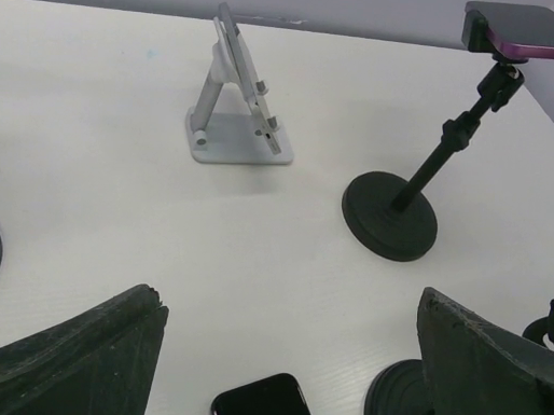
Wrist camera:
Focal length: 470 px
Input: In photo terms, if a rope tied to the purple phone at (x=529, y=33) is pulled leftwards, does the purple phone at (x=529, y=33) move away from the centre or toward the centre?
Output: toward the centre
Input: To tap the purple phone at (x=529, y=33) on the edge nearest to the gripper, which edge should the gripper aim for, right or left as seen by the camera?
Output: left
